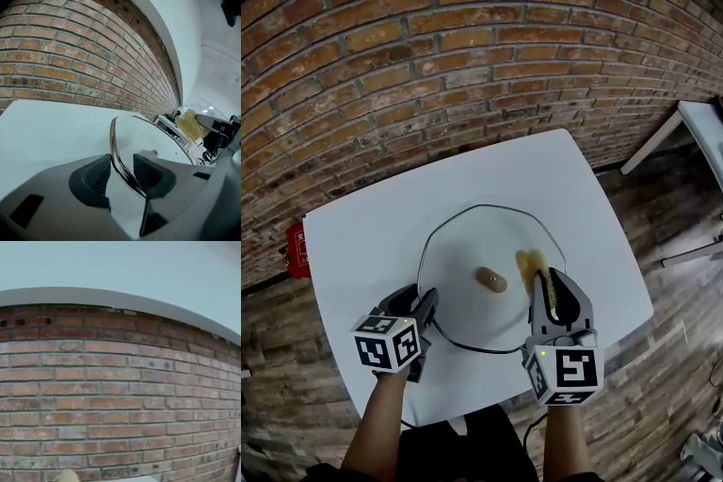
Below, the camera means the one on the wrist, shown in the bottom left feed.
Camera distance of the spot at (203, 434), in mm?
Looks like 741 mm.

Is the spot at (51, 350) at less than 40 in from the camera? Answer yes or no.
yes

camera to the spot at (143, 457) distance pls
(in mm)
Somewhere near 565 mm.

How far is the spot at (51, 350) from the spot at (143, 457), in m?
roughly 0.60 m

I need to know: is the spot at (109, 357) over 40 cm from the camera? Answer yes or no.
yes

